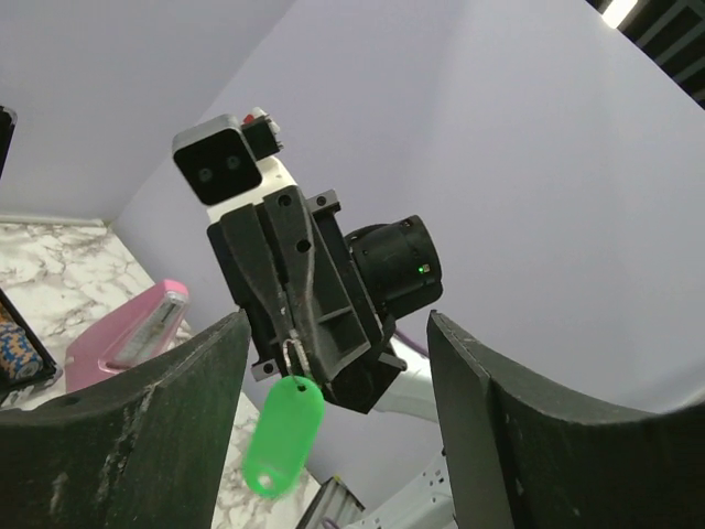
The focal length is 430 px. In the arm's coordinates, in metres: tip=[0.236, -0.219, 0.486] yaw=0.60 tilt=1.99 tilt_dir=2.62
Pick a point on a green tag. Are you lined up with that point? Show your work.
Green tag: at (290, 421)
Where the gripper would land if it went straight down: (282, 377)
Gap right in the picture ≈ 0.011 m
Gap up in the picture ≈ -0.009 m
Picture right, in the arm's axes = (cos(yaw), sin(yaw)) = (cos(0.60), sin(0.60)) = (0.825, 0.565)
Picture up, in the arm's axes = (-sin(yaw), cos(yaw)) = (-0.565, 0.825)
Move = gap right × picture right + gap up × picture up = 0.011 × (0.825, 0.565) + (-0.009) × (-0.565, 0.825) = (0.014, -0.001) m
Goal = tip + move = (0.236, -0.219) + (0.014, -0.001) = (0.250, -0.220) m
Length of the move = √(0.014² + (-0.001)²) = 0.014 m
Lined up (within 0.02 m)? 0.014 < 0.02, so yes
